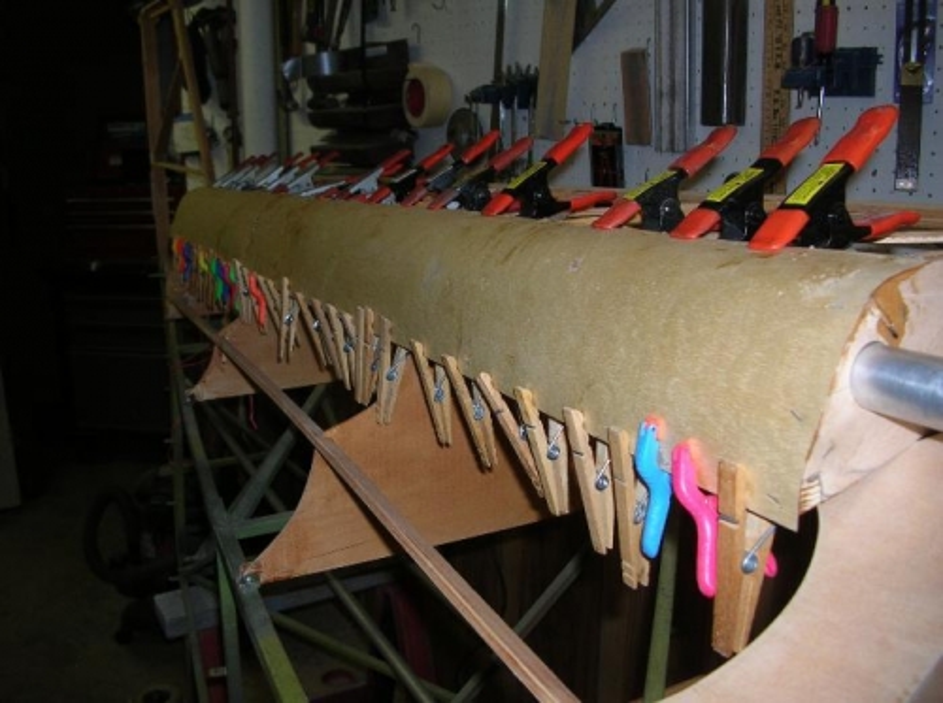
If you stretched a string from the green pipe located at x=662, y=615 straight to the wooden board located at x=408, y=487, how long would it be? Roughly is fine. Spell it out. twenty-two centimetres
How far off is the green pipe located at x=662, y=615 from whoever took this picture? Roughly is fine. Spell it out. ninety-eight centimetres
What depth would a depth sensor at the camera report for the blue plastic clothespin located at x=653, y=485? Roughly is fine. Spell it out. sixty-six centimetres
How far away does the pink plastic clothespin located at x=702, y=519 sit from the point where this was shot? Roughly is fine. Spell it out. sixty-four centimetres
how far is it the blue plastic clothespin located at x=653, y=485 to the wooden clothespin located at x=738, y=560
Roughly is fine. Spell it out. six centimetres
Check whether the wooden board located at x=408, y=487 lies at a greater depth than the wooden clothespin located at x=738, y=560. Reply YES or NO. YES
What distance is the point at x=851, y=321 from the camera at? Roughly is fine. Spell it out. fifty-eight centimetres
